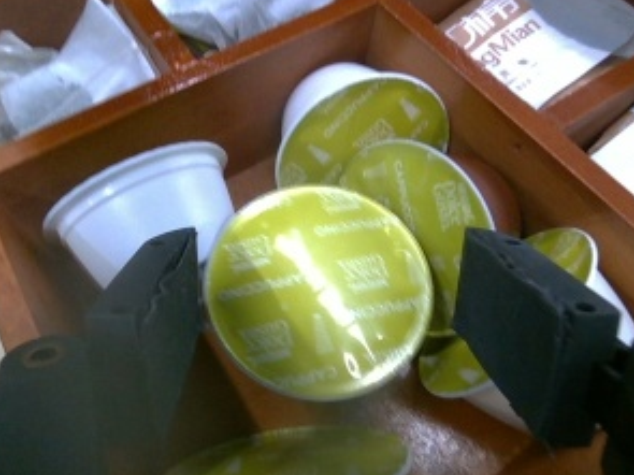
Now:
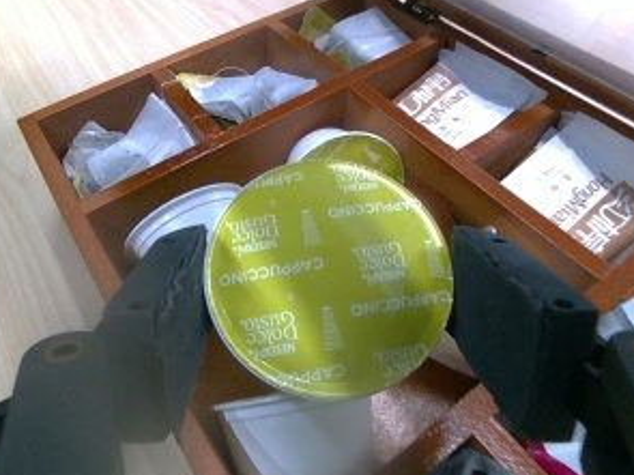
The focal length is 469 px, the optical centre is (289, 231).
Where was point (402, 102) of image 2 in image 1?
[450, 31]
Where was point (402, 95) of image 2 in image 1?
[450, 21]
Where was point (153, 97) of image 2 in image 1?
[95, 1]
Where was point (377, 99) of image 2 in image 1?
[422, 26]
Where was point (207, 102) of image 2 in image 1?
[174, 13]
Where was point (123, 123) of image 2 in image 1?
[54, 37]
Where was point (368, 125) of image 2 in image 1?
[405, 63]
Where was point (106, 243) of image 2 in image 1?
[15, 223]
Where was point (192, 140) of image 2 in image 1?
[151, 70]
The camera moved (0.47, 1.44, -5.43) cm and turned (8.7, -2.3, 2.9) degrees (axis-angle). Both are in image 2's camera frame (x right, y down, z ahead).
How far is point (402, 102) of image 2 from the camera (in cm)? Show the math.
In image 1: (450, 31)
Lens distortion: small
Without the rotation = (450, 31) rotated by (-8.7, 2.3, -2.9) degrees = (454, 101)
Shift in x = 454 - 402 = 52 px
Pixels from centre = 454 - 289 = 165 px
Depth = (focal length × move right - pixels from centre × move ahead) / shift = (469 × 0.47 - 165 × (-5.43)) / 52 = (220.43 - (-895.95)) / 52 = 1116.38 / 52 = 21.5 cm
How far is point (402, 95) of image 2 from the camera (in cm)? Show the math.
In image 1: (450, 21)
Lens distortion: small
Without the rotation = (450, 21) rotated by (-8.7, 2.3, -2.9) degrees = (453, 92)
Shift in x = 453 - 402 = 51 px
Pixels from centre = 453 - 289 = 164 px
Depth = (focal length × move right - pixels from centre × move ahead) / shift = (469 × 0.47 - 164 × (-5.43)) / 51 = (220.43 - (-890.52)) / 51 = 1110.95 / 51 = 21.8 cm
